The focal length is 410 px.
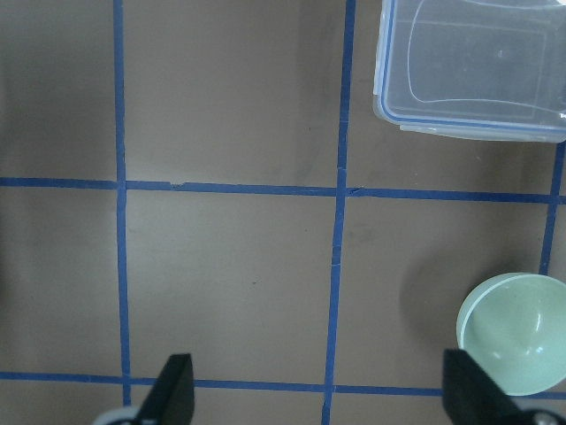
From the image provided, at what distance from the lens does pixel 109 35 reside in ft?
1.42

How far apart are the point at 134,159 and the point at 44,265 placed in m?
0.17

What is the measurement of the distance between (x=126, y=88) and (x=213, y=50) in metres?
0.10

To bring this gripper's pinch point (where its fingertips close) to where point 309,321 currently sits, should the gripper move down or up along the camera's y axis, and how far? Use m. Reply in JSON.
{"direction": "down", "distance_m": 0.071}

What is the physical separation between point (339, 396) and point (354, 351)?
60mm

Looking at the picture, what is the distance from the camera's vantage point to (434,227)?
0.46 m

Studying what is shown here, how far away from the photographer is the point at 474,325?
0.48 metres

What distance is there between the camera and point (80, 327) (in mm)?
488

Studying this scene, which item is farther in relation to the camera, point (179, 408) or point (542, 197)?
point (542, 197)

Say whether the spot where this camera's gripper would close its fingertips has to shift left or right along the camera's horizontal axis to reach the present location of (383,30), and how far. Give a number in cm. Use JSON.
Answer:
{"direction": "right", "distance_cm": 7.4}

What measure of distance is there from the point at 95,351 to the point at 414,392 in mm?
387

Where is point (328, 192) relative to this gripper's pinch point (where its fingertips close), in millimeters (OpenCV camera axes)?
(37, -80, 298)

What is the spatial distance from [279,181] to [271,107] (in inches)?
3.14

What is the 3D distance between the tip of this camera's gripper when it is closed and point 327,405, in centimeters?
38.8

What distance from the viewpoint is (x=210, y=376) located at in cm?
49.7

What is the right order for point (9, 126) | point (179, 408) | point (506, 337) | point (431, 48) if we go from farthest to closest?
1. point (506, 337)
2. point (9, 126)
3. point (431, 48)
4. point (179, 408)

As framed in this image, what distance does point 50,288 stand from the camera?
48.0 cm

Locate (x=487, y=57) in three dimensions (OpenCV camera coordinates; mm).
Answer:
(180, -138, 364)

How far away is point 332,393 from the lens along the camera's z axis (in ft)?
1.64

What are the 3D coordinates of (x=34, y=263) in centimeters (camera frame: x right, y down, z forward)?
(-28.9, 5.9, 47.5)

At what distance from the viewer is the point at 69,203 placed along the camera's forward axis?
462 mm

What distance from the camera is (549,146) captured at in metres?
0.45

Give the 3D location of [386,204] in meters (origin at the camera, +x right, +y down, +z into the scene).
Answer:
(0.114, -0.009, 0.460)

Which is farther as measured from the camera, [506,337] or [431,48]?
[506,337]

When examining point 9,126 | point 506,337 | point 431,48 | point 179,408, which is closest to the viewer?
point 179,408

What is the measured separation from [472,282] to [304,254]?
19.7cm

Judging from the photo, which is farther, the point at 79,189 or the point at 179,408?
the point at 79,189
